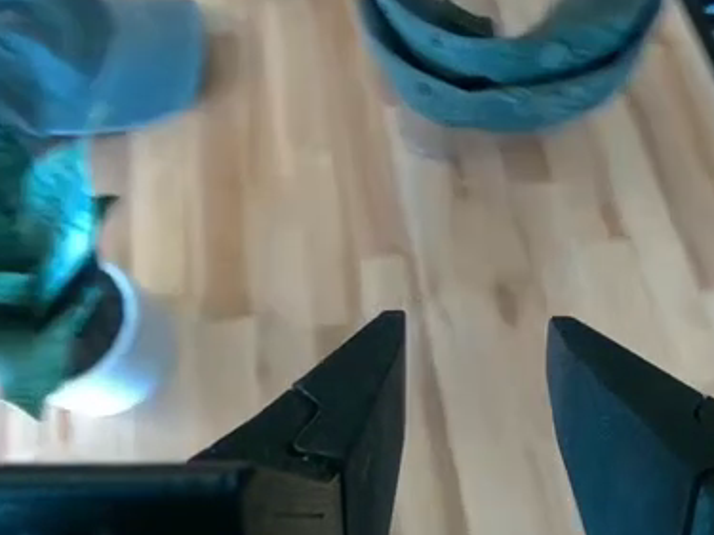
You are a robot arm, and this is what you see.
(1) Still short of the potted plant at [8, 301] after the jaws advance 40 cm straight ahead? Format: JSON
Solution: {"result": false}
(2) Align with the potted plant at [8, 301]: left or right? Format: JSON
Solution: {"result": "left"}
